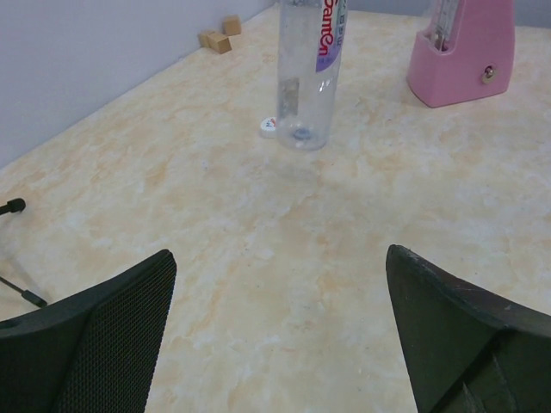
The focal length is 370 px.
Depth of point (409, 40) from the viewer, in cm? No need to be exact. 61 centimeters
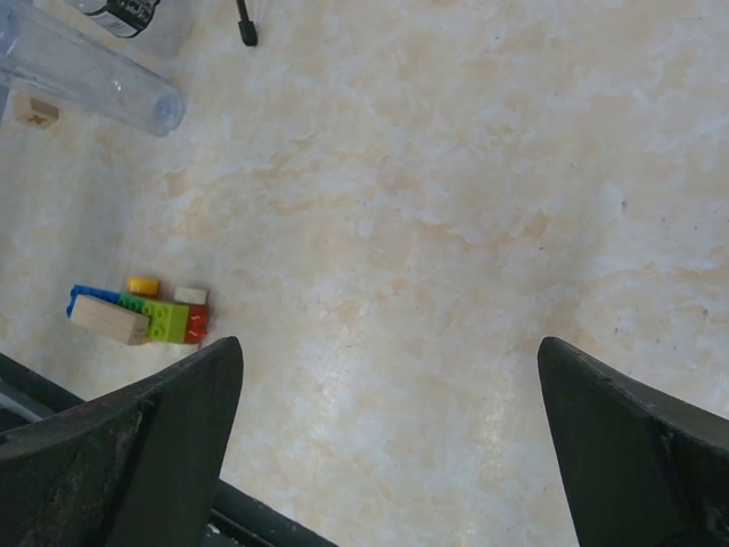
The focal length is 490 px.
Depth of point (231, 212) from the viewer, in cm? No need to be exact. 47 centimeters
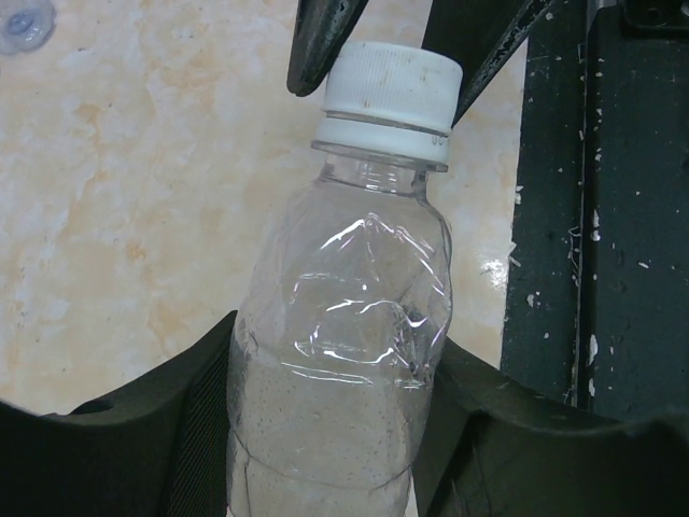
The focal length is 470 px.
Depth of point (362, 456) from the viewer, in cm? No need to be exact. 9 centimeters
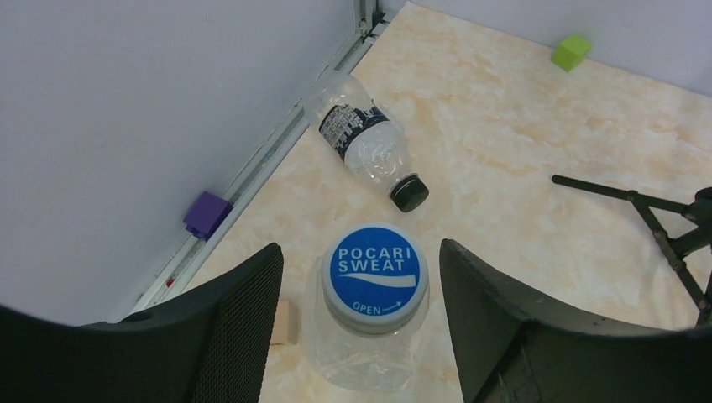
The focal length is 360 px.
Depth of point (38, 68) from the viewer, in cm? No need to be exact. 20 centimeters
